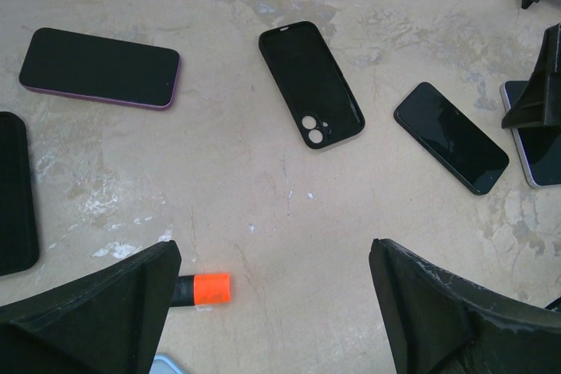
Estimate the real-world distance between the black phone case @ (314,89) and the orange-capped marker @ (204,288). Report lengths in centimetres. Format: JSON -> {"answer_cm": 24.4}
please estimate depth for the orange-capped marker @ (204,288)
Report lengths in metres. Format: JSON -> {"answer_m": 0.303}
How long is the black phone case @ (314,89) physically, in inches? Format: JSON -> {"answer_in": 6.0}
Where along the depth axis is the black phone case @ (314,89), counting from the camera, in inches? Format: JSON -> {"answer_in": 15.1}
